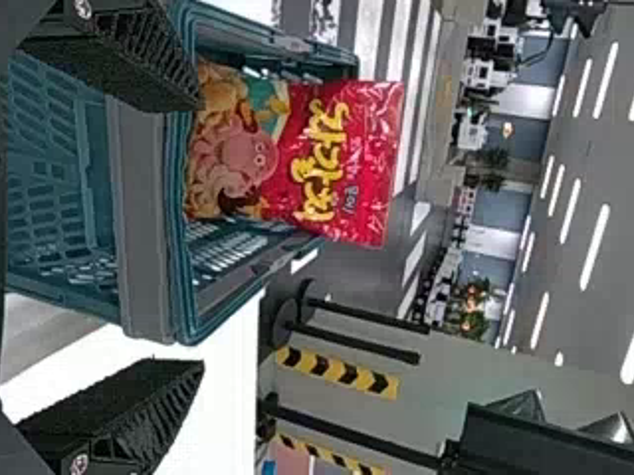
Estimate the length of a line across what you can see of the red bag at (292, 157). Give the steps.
Actual size ≈ 14.2 cm
Edges: (284, 221), (302, 83)
Apparent size = √((302 − 284)² + (221 − 83)²) = 139 px
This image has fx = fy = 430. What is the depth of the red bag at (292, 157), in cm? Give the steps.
Depth = focal length × actual size / apparent size = 430 × 14.2 / 139 = 43.9 cm
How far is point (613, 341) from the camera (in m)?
4.58
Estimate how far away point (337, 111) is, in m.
0.43
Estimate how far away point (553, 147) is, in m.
12.01
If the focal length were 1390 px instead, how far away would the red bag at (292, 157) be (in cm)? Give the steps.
Depth = focal length × actual size / apparent size = 1390 × 14.2 / 139 = 142.0 cm
